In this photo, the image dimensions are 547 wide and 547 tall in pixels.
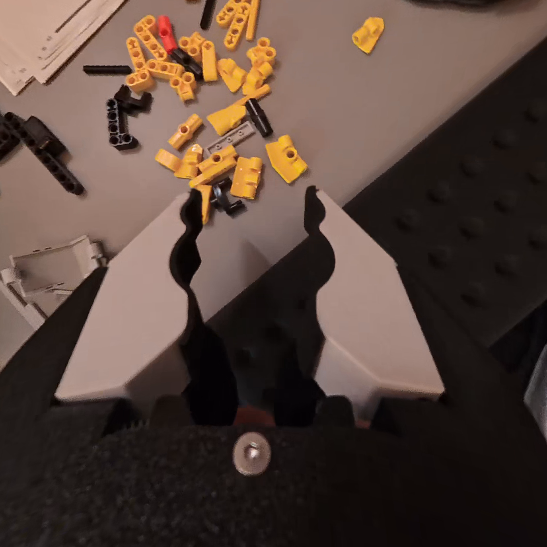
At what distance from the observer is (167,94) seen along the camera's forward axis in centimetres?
18.8

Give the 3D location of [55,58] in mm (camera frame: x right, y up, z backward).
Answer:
(-145, 143, -188)

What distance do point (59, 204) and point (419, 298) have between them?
0.21 meters

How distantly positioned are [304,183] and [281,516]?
165 millimetres

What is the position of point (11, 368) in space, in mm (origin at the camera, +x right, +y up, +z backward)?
(-54, -19, -66)

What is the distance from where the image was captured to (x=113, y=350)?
0.232ft

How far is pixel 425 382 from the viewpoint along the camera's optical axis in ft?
0.23

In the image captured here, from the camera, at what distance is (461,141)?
0.16 meters

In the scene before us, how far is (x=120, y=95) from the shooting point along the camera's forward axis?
0.18 meters

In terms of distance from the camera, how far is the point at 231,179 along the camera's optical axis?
0.622ft

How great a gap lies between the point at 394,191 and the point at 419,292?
9.4 centimetres

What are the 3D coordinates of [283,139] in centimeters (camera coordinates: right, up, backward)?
(0.5, 7.9, -17.9)

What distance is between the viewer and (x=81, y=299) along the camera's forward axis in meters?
0.08

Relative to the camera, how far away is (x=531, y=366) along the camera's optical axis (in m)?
0.23

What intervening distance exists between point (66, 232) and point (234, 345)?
5.04 inches

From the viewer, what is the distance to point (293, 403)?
6.79 inches

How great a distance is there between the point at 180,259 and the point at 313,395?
0.11m
